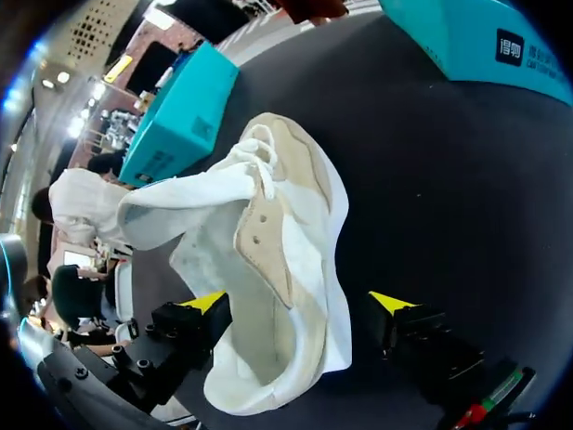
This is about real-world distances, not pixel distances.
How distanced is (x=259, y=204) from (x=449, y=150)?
0.601 feet

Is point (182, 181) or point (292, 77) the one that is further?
point (292, 77)

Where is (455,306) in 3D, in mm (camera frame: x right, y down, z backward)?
(141, 76, -104)

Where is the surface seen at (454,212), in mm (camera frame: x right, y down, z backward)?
(146, -4, -124)

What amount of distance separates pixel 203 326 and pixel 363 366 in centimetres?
15.6

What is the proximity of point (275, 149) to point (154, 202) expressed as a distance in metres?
0.10

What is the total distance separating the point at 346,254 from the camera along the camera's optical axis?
173 millimetres

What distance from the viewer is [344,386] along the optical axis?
13.4 centimetres

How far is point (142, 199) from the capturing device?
65mm

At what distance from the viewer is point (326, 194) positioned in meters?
0.16

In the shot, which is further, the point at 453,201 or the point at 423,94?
the point at 423,94

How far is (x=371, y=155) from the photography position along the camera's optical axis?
181mm

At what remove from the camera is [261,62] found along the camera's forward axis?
1.218 ft

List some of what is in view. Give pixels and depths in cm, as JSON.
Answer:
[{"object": "shoe", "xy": [266, 265], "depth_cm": 9.3}]

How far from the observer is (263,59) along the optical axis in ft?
1.23

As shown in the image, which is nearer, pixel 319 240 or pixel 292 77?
pixel 319 240

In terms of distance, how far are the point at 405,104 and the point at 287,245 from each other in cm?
20.7

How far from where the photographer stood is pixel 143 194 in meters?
0.07
